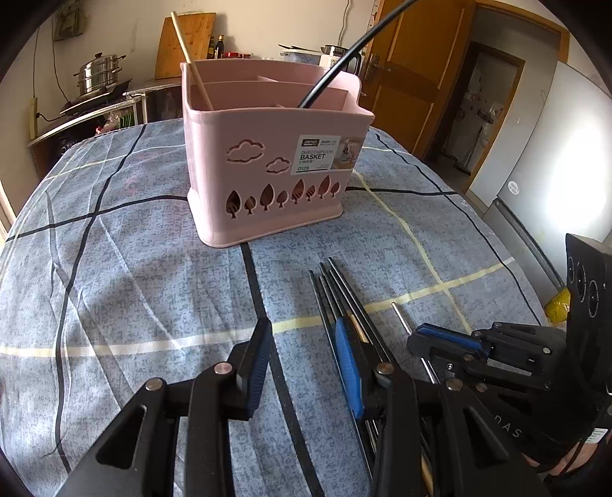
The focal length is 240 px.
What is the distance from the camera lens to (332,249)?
20.2cm

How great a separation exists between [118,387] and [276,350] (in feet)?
0.354

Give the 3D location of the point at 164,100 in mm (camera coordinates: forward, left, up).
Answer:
(912, 770, 909)

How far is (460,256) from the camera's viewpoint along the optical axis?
0.231 metres

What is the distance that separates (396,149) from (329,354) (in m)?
0.465

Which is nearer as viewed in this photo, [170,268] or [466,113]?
[170,268]

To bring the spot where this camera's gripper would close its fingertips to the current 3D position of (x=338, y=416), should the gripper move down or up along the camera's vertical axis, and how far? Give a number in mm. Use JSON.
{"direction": "down", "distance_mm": 56}

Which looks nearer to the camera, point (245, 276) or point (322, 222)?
point (245, 276)

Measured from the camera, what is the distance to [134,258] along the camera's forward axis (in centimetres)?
15.4

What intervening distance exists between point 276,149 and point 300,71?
0.392 ft

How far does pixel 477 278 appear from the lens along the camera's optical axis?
0.707ft

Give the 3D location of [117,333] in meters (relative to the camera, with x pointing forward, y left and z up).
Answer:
(0.115, 0.123, -0.047)

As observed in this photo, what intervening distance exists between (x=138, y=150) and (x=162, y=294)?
0.287m

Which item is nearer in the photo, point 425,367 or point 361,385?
point 361,385

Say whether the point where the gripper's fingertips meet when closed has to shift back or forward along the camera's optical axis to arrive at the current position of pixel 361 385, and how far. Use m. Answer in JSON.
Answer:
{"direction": "back", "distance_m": 0.060}

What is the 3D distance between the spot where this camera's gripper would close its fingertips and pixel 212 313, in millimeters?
60

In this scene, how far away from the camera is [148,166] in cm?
23.6

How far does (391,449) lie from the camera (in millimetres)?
42

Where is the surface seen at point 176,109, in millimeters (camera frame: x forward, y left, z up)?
(990, 719, 878)

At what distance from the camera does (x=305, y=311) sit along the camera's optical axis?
6.24 inches

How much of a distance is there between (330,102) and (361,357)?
8.08 inches

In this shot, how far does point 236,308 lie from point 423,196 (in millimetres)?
308

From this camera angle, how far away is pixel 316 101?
0.563ft

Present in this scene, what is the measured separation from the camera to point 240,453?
93 millimetres

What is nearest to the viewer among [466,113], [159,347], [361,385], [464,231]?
[361,385]

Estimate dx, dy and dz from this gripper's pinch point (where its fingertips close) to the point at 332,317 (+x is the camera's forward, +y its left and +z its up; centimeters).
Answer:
(2.9, -2.1, -0.3)

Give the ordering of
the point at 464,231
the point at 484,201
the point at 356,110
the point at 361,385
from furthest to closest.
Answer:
the point at 484,201
the point at 464,231
the point at 356,110
the point at 361,385
